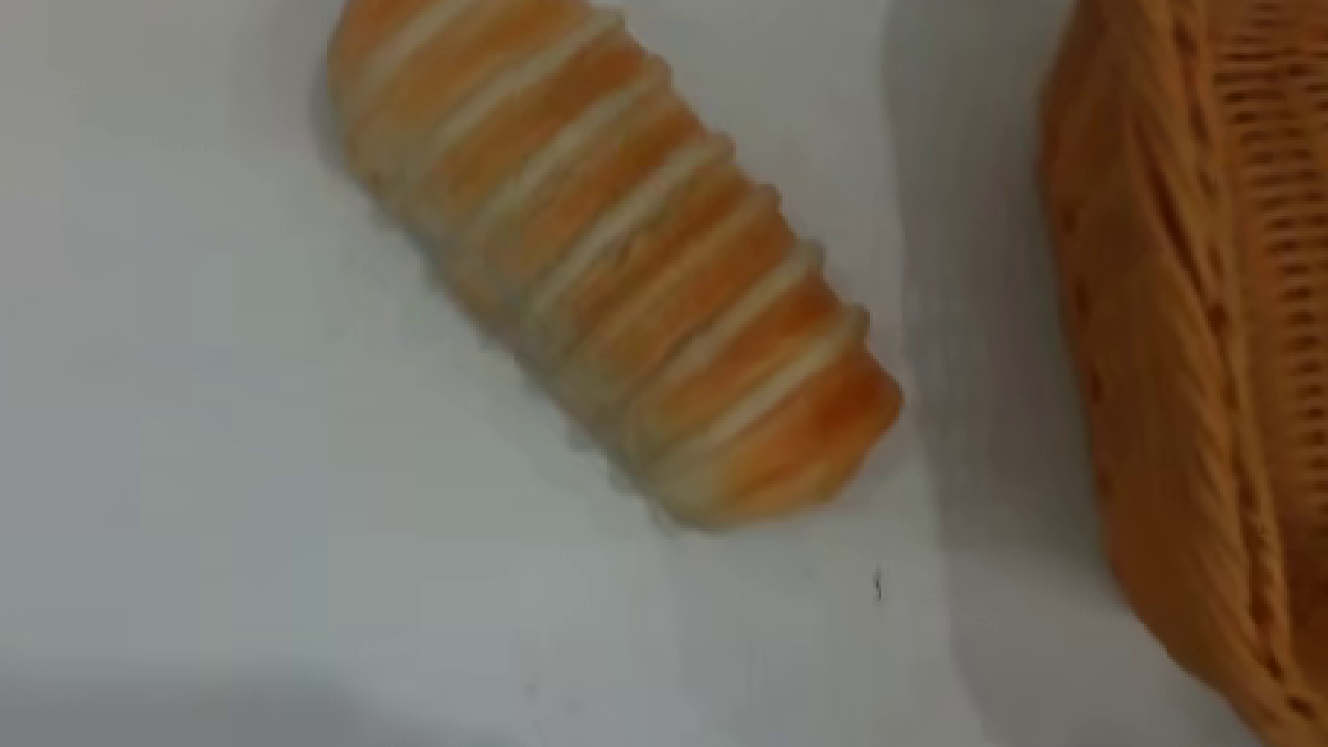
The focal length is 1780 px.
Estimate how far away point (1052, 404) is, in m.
0.413
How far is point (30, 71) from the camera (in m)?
0.379
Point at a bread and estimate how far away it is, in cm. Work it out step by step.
Position in the image: (599, 214)
Edge pixels: (484, 330), (714, 133)
Apparent size = sqrt((714 - 484)^2 + (330 - 133)^2) = 303 px
True size: about 6.3 cm
Depth = focal length * true size / apparent size = 1780 * 6.3 / 303 = 37.0 cm
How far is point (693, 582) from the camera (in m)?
0.390
